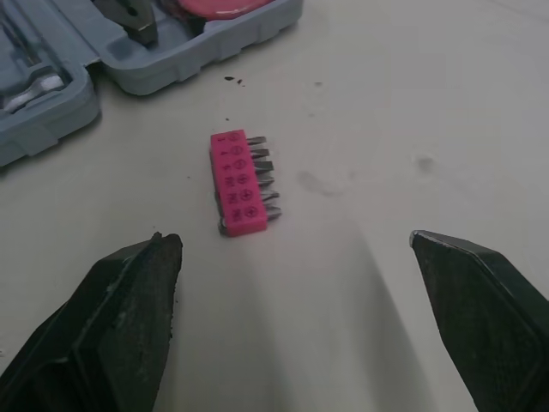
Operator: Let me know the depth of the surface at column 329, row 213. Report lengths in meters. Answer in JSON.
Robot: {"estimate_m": 0.133}
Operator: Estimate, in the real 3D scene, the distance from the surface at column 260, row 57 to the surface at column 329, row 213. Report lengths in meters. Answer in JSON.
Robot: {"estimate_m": 0.099}
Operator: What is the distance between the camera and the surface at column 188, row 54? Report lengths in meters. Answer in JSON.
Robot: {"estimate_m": 0.159}
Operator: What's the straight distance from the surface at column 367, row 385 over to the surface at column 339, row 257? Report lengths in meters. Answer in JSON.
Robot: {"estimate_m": 0.042}
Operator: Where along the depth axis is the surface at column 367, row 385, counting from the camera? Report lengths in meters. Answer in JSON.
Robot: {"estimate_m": 0.102}
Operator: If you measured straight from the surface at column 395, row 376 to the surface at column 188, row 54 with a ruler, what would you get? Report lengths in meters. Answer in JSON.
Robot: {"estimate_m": 0.157}
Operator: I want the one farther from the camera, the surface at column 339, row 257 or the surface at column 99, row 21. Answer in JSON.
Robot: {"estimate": "surface at column 99, row 21"}
